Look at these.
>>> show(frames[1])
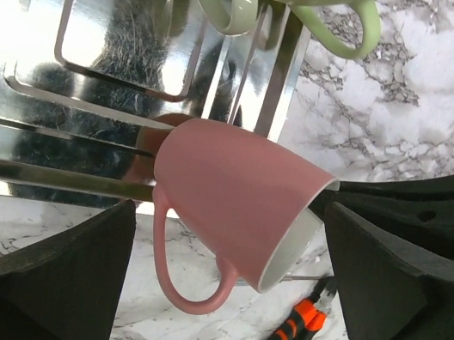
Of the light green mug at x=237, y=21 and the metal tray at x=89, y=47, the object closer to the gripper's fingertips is the light green mug.
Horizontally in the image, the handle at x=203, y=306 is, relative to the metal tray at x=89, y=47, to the right.
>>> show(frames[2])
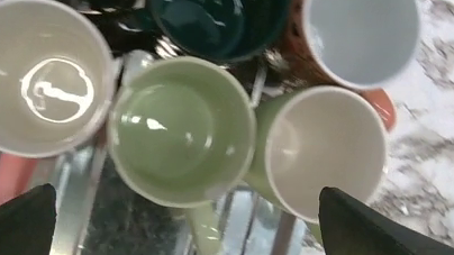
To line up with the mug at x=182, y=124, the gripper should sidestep left.
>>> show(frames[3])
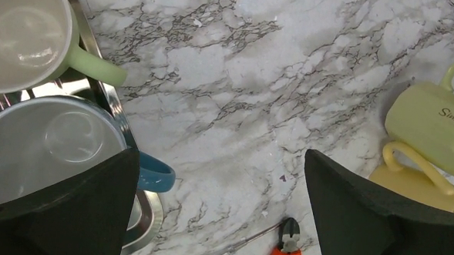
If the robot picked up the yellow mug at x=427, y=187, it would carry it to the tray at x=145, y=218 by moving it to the left in the frame.
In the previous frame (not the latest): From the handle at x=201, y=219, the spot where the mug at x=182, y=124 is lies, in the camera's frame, 1.6 cm to the left, 6.1 cm up and 7.1 cm forward.
